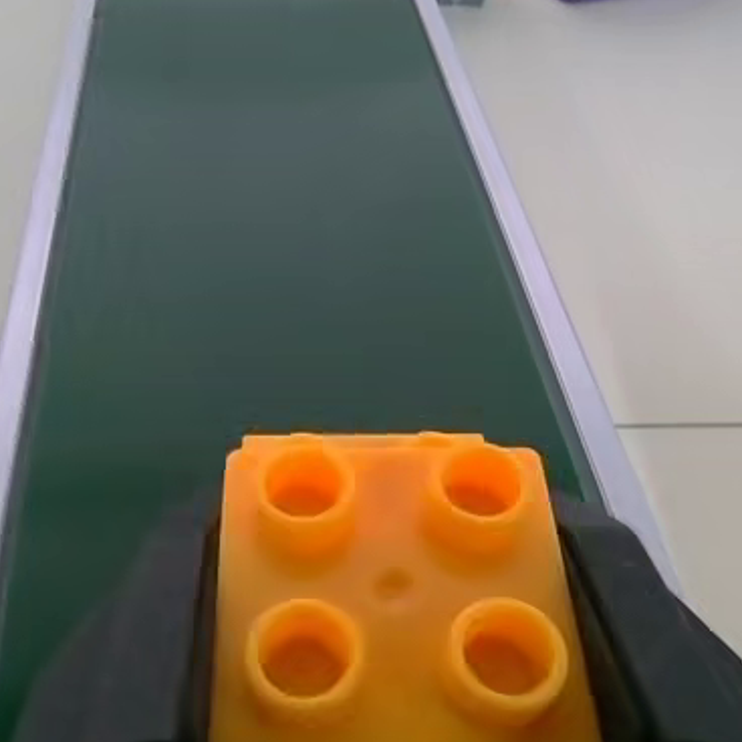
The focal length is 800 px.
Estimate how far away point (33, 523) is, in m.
0.107
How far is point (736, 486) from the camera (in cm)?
20.6
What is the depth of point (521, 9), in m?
0.375
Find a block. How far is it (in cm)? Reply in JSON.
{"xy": [400, 668], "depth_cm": 6.6}
